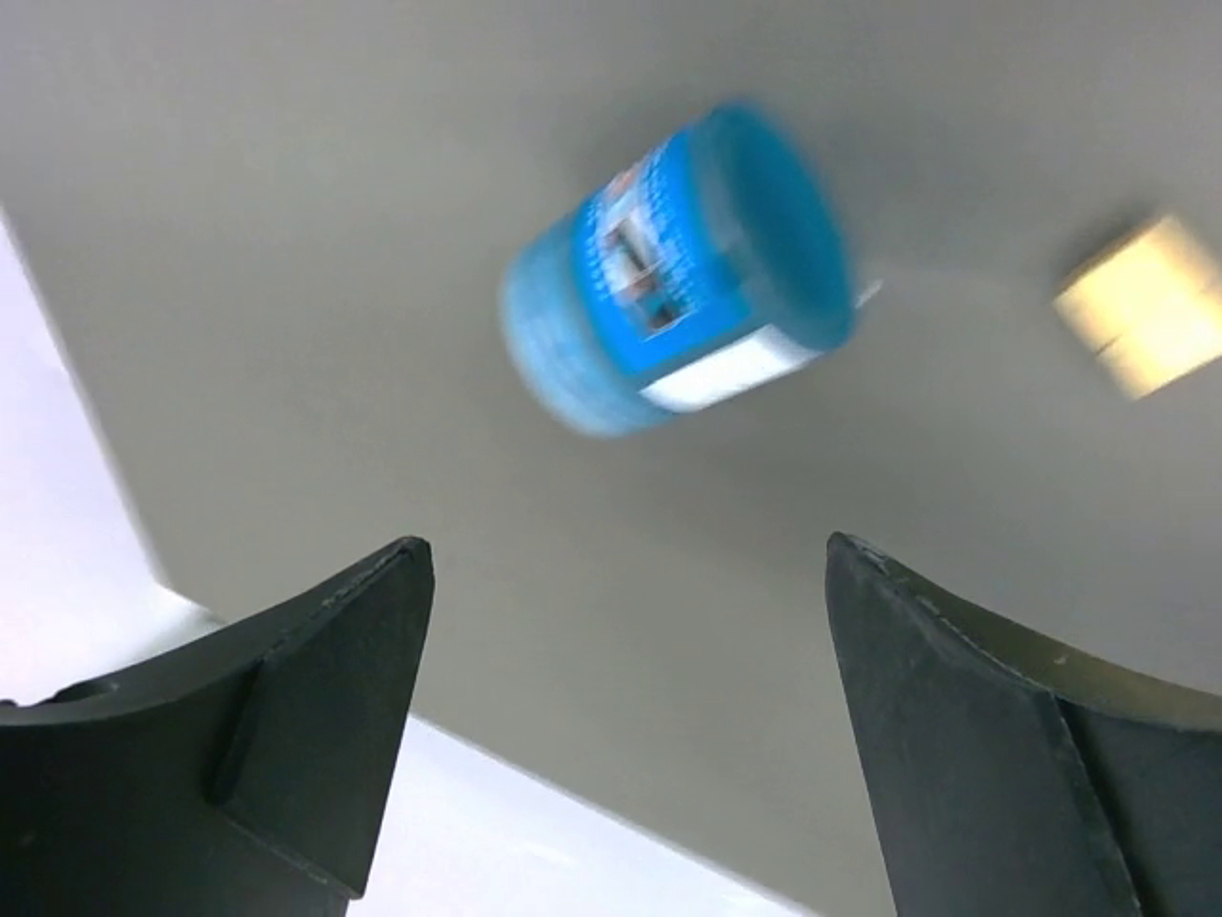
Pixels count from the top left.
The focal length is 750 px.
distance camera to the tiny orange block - 16.8 cm
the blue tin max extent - 8.9 cm
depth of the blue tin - 16.4 cm
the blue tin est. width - 5.9 cm
